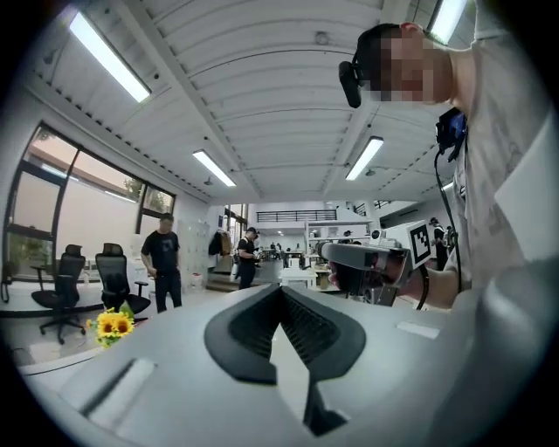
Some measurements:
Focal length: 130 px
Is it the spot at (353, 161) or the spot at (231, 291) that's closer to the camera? spot at (353, 161)
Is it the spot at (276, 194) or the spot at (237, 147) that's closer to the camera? spot at (237, 147)
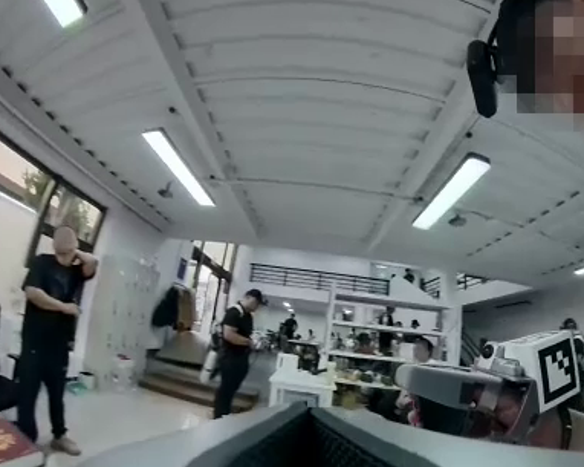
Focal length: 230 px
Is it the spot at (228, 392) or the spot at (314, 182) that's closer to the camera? spot at (228, 392)
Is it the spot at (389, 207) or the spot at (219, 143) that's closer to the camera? spot at (219, 143)
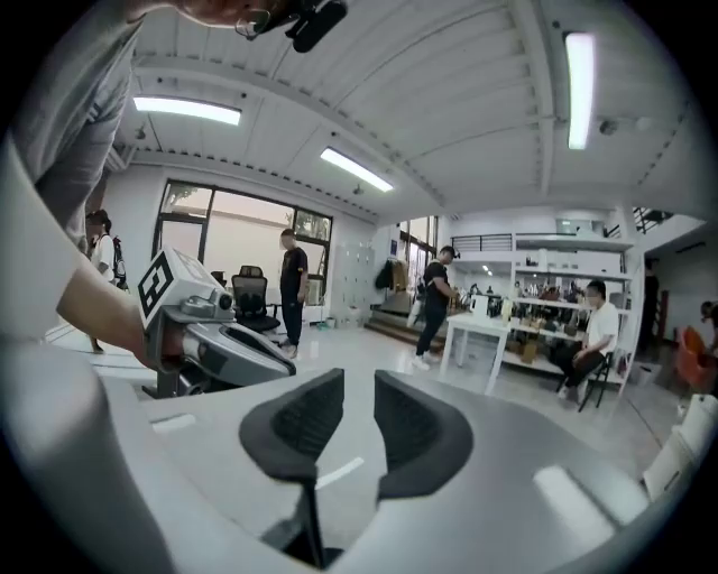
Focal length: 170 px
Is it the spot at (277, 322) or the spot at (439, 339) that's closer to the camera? spot at (277, 322)
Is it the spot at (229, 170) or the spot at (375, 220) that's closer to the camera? spot at (229, 170)
